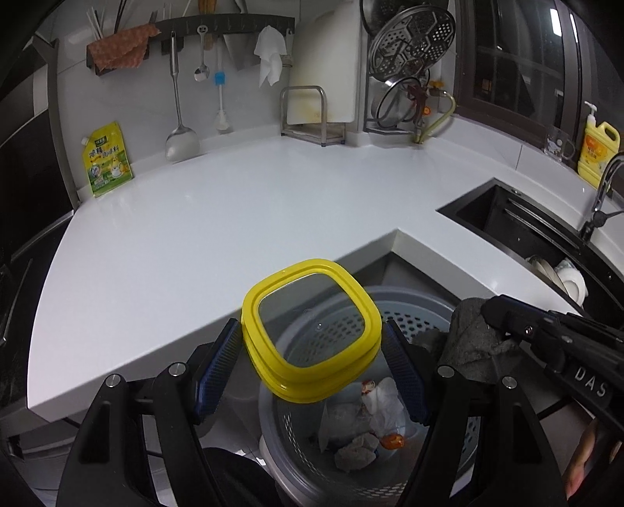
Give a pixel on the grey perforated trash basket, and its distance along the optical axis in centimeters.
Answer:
[413, 312], 29.5 centimeters

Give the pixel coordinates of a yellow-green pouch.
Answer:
(107, 160)

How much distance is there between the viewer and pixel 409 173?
17.54 inches

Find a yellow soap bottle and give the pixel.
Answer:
[599, 152]

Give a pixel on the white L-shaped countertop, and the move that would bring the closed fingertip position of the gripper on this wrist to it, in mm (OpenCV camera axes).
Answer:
(234, 218), offset (-100, -89, 164)

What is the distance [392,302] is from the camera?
0.294 meters

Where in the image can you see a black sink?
(519, 226)

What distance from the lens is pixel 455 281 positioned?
0.780 ft

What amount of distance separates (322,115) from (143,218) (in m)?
0.475

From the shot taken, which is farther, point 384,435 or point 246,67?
point 246,67

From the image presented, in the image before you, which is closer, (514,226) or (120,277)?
(120,277)

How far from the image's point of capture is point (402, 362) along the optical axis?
8.7 centimetres

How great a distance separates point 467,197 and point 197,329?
18.69 inches

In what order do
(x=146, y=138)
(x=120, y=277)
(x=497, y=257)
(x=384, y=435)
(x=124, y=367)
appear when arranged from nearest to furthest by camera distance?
1. (x=124, y=367)
2. (x=120, y=277)
3. (x=497, y=257)
4. (x=384, y=435)
5. (x=146, y=138)

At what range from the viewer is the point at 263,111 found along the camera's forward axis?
2.096 feet

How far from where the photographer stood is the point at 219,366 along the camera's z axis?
3.30 inches

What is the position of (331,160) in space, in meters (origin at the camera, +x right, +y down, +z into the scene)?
(0.042, -0.219, 0.488)

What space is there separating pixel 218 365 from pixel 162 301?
0.474 ft

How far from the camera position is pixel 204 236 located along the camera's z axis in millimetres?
264

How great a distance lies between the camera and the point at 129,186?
17.42 inches

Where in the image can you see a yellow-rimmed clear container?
[312, 332]

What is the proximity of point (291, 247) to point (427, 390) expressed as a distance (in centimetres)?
20.0

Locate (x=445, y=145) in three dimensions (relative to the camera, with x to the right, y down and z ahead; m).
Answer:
(0.454, -0.394, 0.654)
